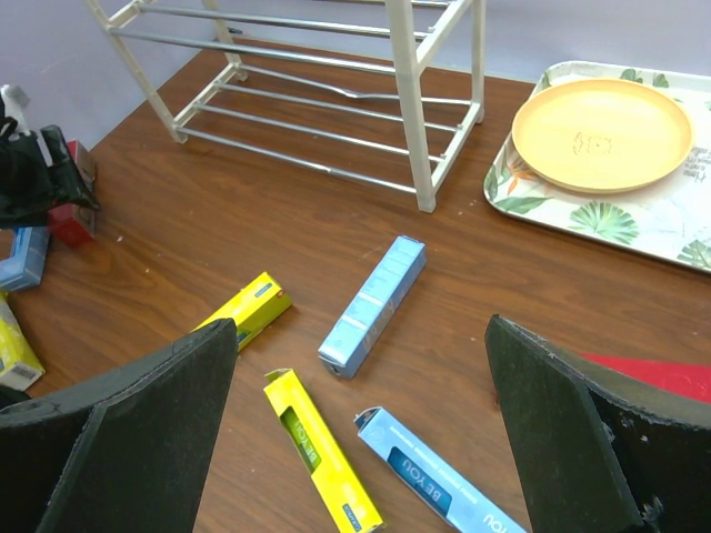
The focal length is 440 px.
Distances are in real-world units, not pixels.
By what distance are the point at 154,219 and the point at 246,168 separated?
0.496 ft

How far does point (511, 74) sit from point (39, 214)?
70.9 centimetres

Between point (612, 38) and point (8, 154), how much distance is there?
2.525ft

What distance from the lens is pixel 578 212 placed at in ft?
1.631

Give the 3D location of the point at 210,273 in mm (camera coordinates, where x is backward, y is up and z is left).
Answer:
(-556, 0, 196)

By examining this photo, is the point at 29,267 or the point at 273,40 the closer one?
the point at 29,267

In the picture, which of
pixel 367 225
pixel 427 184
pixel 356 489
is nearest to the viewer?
pixel 356 489

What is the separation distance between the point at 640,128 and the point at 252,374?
0.550 m

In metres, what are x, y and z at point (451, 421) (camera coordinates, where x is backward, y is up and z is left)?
(-0.407, -0.138, -0.081)

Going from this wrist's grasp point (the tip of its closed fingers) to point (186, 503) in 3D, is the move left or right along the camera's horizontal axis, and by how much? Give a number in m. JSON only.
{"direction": "left", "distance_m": 0.043}

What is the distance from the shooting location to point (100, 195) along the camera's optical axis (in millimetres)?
685

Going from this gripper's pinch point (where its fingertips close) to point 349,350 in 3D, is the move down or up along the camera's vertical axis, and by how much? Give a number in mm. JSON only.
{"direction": "down", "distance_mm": 56}

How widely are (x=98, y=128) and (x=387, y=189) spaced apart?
0.582 meters

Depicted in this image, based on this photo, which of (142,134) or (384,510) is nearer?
(384,510)

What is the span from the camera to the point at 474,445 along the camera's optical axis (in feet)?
1.284

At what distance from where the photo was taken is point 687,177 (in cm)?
49.6

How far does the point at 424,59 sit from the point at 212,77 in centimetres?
56.7

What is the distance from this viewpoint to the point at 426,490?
14.14 inches

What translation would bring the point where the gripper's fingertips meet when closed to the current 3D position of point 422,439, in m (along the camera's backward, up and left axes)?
(-0.253, -0.135, -0.055)

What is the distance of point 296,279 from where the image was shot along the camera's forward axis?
1.729ft

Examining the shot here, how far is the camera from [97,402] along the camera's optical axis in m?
0.076

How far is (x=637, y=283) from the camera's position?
0.445 metres

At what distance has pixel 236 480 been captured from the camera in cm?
41.3

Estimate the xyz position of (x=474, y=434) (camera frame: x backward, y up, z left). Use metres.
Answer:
(-0.396, -0.147, -0.101)

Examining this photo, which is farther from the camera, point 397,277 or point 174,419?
point 397,277

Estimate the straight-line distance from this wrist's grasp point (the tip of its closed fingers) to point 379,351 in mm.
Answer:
315

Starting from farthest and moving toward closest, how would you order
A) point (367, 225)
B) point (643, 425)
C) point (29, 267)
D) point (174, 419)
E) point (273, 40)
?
point (273, 40) > point (29, 267) > point (367, 225) > point (174, 419) > point (643, 425)
